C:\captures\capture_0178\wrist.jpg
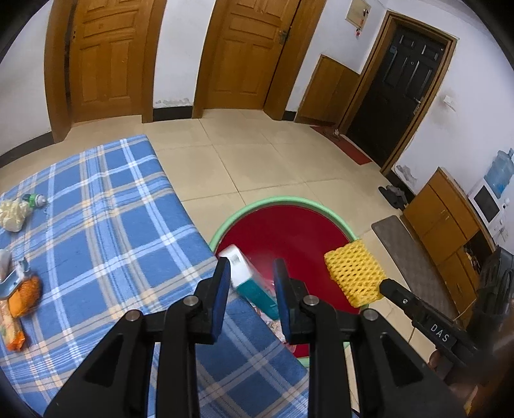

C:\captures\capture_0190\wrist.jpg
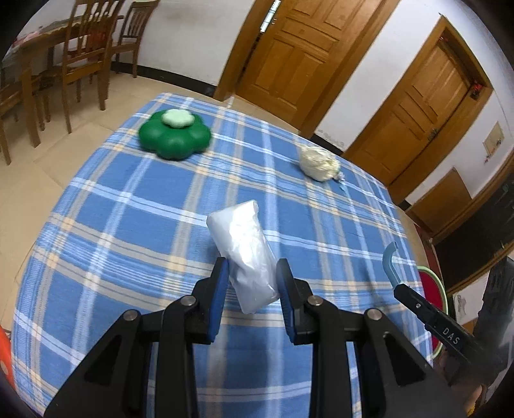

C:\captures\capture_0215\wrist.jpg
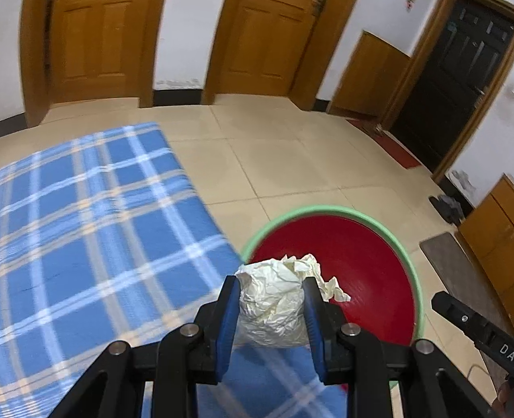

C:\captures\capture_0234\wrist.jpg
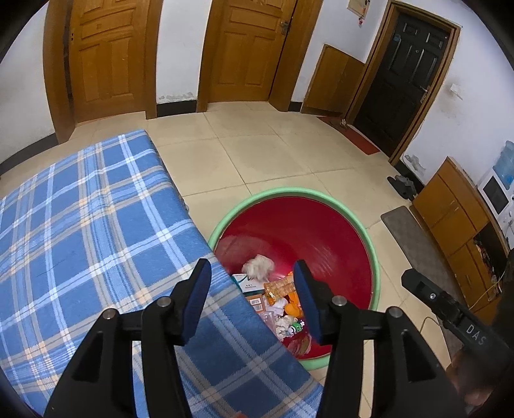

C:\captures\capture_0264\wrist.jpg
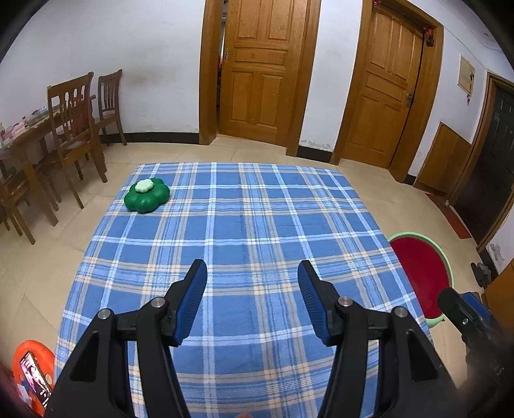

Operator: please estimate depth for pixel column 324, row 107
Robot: around 1.48 m
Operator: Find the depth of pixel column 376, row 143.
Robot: around 1.83 m
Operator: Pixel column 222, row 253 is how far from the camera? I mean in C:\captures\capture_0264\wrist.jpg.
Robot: around 0.28 m
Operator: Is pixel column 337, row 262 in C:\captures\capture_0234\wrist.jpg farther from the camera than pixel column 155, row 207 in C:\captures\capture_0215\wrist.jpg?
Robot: yes
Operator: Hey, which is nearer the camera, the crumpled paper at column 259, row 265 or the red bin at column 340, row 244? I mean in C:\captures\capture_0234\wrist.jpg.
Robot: the red bin
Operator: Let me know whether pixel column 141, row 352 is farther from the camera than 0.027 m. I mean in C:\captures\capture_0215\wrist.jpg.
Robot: yes
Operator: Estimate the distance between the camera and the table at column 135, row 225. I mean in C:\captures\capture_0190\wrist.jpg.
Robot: around 0.15 m
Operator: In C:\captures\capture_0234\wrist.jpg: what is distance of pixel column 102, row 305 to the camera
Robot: around 0.12 m
